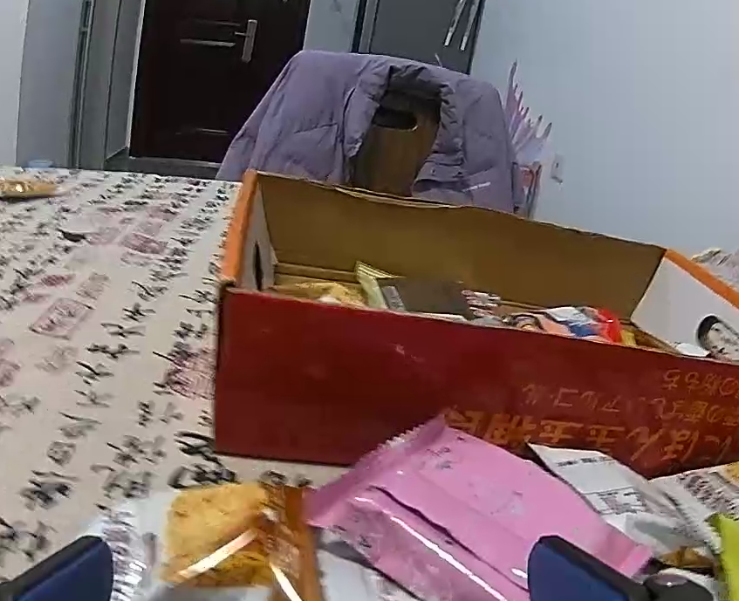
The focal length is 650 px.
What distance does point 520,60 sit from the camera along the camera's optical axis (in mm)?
2433

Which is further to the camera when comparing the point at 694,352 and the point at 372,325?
the point at 694,352

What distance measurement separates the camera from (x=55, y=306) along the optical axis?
1.128 feet

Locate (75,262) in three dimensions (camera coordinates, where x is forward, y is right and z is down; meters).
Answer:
(0.410, -0.197, -0.029)

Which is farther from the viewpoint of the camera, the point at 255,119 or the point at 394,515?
the point at 255,119

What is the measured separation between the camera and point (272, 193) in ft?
1.415

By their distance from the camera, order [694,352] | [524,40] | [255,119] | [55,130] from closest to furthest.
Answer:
[694,352] < [255,119] < [524,40] < [55,130]

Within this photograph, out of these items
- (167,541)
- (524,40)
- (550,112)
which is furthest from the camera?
(524,40)

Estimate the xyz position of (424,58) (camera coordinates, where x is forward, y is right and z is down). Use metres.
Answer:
(3.029, 0.277, -1.186)

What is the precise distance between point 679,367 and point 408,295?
166 mm

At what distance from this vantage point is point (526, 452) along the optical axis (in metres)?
0.259

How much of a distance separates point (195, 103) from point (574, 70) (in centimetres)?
326.9

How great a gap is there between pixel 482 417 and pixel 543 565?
0.126m

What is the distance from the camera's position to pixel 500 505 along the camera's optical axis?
18.9 cm

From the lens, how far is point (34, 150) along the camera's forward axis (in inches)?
104.82

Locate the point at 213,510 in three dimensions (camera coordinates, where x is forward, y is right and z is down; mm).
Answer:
(175, -44, 59)

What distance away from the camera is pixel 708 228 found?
4.161 ft

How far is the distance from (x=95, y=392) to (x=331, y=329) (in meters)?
0.119

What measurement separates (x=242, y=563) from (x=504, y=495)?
0.084 metres

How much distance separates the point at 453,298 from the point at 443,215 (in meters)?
0.100

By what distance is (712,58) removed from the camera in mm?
1261

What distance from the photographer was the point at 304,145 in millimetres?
1228

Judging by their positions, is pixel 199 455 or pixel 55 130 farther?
pixel 55 130
